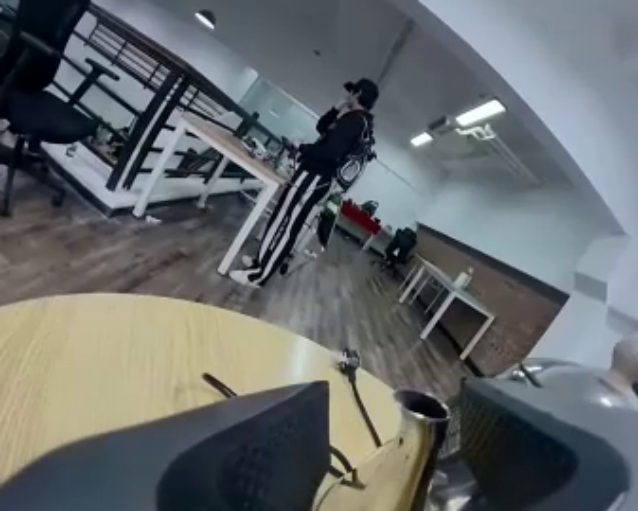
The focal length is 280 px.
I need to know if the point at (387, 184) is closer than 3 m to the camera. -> No
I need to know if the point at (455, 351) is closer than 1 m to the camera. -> No
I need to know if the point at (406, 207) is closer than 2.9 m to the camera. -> No
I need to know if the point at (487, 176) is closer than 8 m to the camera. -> Yes
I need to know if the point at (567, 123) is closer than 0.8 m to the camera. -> No
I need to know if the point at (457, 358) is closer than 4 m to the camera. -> Yes
